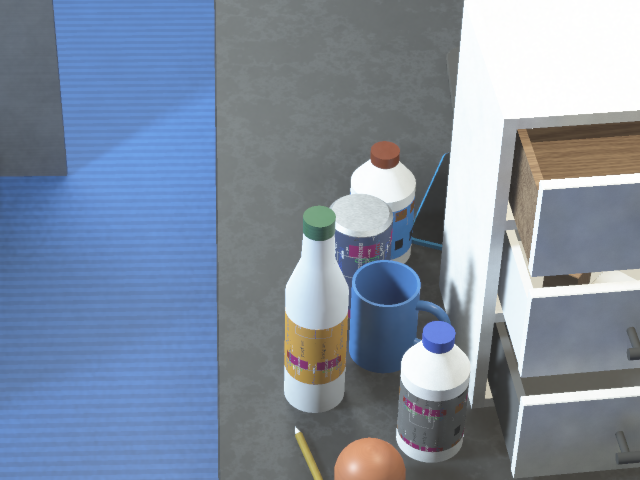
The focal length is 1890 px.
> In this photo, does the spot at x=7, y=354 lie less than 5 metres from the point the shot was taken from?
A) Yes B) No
A
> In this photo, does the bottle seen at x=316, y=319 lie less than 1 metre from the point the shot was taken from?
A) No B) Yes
A
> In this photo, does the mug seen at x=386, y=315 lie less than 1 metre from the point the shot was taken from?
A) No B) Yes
A
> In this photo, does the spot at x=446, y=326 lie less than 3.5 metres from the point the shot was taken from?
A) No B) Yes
B
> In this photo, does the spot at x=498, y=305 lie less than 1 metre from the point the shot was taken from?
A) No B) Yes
A
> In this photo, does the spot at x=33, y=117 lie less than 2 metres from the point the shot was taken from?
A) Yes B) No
B
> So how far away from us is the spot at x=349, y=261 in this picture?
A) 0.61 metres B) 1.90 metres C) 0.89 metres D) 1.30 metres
B
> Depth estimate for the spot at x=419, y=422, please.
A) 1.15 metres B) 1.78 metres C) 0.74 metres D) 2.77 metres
B
